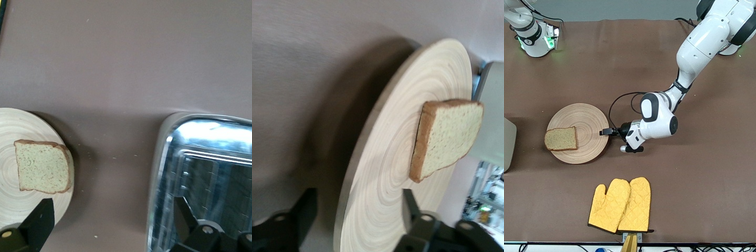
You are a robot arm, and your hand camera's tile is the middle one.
Prompt: How far do I shift left or right to line up with the plate at (x=375, y=210)? (in mm)
Response: Right: 15 mm

Prompt: If the hand keeps moving straight where it points, how far until the fingertips are level with the plate at (x=375, y=210)? (in mm)
Response: 62 mm

Prompt: Teleop question: on the wrist feed, do I drive up or down to aim at the plate at (x=375, y=210)?
Response: Down

